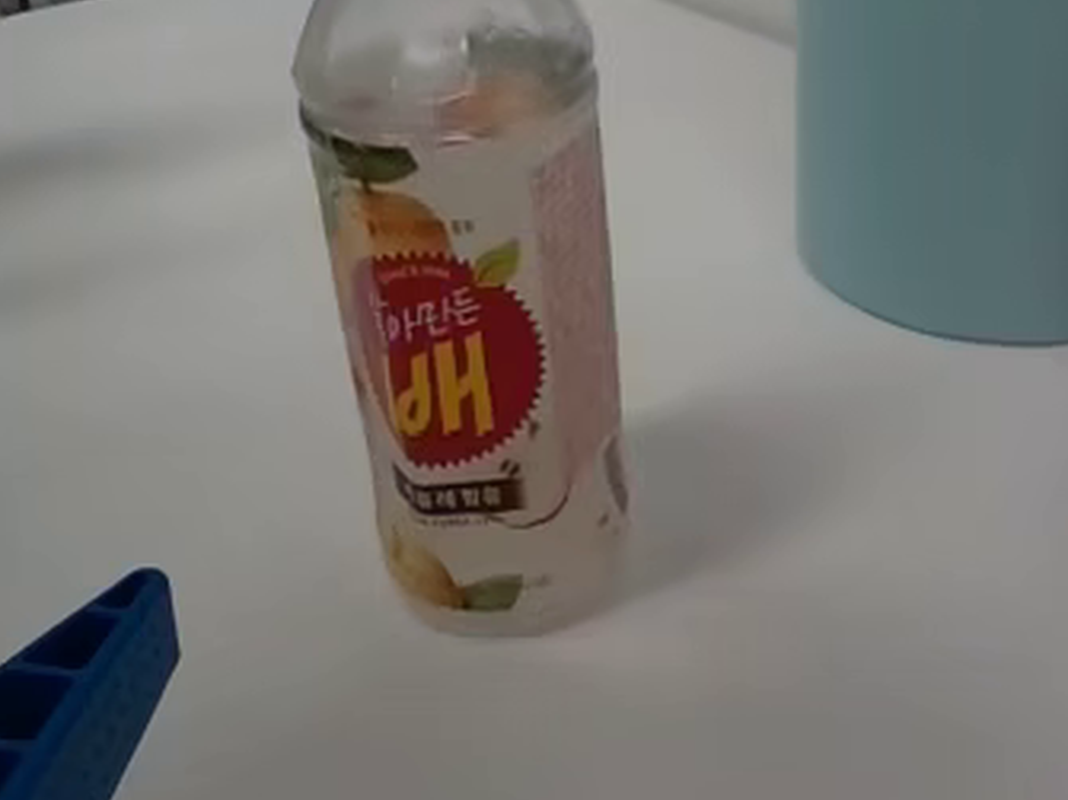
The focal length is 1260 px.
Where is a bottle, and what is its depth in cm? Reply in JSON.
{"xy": [451, 113], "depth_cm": 25.8}
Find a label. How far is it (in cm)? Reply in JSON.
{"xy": [482, 345], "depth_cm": 28.3}
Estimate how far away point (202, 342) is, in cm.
46.1
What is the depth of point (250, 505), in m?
0.377
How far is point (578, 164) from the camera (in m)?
0.281
